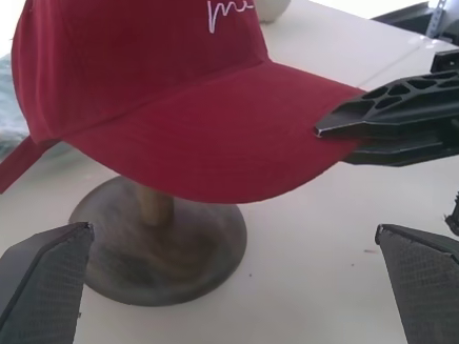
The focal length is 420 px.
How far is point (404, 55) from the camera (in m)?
0.677
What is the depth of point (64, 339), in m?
0.082
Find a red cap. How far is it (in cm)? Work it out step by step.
Pixel: (145, 69)
Edges: (12, 66), (338, 83)
Size in the image = sqrt((338 - 12)^2 + (83 - 66)^2) = 326 px
Real size ≈ 17.5 cm
Distance from the camera = focal length * real size / size in the image = 420 * 17.5 / 326 = 22.5 cm
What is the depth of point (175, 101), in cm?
20.9
